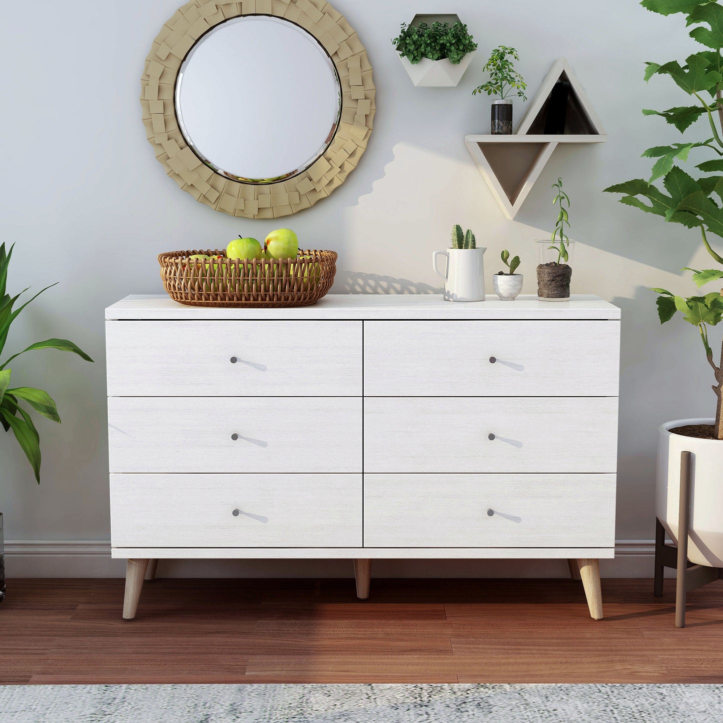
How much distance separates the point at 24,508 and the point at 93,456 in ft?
0.92

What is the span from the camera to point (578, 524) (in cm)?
188

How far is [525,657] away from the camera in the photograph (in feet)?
5.91

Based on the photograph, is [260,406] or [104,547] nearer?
[260,406]

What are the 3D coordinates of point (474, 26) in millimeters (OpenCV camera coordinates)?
(324, -966, 2094)

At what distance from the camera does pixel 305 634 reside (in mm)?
1926

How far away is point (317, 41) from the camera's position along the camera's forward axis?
210 cm

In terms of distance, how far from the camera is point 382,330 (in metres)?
1.82

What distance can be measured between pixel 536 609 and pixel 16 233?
1.89 m

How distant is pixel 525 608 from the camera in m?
2.08

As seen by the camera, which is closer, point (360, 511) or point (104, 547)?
point (360, 511)

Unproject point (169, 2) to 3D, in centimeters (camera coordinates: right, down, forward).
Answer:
(-55, -103, 209)

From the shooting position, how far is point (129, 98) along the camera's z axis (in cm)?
213

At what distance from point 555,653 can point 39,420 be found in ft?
5.42

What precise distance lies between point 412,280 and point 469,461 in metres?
0.62

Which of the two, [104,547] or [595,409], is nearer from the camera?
[595,409]

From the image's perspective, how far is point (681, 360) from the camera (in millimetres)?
2246

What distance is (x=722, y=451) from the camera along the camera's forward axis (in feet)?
6.05

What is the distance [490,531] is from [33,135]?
1729 mm

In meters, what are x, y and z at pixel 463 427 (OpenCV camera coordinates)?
(0.26, 0.17, 1.85)

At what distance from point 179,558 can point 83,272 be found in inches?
35.5
